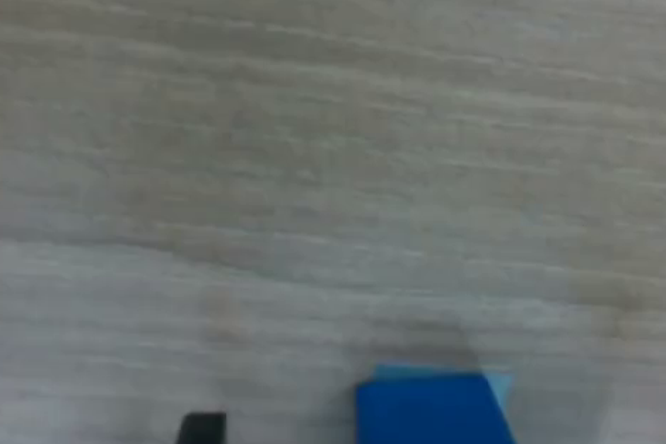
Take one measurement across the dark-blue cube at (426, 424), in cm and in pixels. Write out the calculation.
Actual span: about 2.6 cm
Endpoints: (357, 424), (506, 424)
Span in pixels = 506 - 357 = 149 px
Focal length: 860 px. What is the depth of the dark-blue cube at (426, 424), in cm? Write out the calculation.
Distance = focal length * actual span / span in pixels = 860 * 2.6 / 149 = 15.0 cm
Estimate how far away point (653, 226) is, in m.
0.16
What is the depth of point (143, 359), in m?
0.16
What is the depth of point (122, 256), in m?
0.16
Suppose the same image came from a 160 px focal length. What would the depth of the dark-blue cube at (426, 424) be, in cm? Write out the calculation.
Distance = focal length * actual span / span in pixels = 160 * 2.6 / 149 = 2.8 cm
